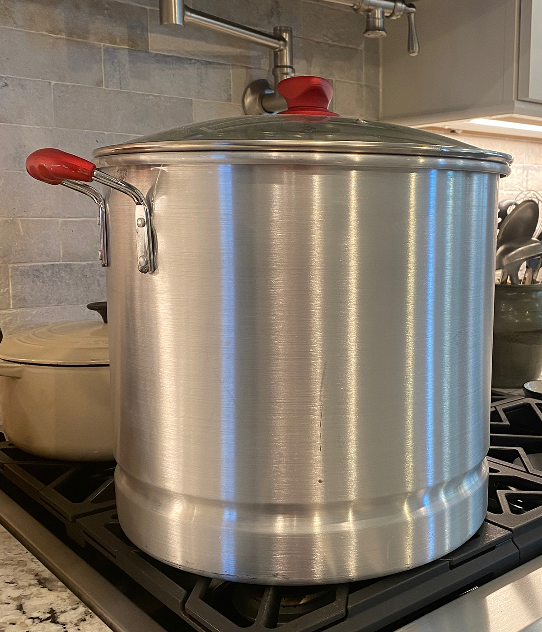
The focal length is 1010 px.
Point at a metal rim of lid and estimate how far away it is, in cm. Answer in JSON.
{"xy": [310, 148], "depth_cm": 77.4}
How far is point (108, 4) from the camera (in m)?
1.453
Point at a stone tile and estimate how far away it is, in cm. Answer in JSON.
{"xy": [117, 110], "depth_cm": 148.6}
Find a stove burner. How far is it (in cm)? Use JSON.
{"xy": [288, 600], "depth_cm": 86.2}
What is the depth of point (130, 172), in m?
0.836
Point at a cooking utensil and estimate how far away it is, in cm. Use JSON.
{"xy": [298, 342], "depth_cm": 80.1}
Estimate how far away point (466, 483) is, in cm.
90.6
